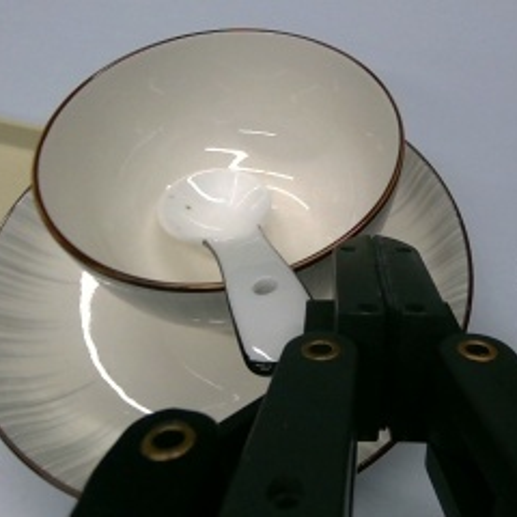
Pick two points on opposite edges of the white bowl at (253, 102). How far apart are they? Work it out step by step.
True size ≈ 11.2 cm
Edge pixels: (38, 200), (396, 115)
Apparent size = √((396 - 38)² + (200 - 115)²) = 368 px
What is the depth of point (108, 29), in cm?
30.4
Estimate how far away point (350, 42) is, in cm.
29.7
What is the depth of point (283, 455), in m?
0.053
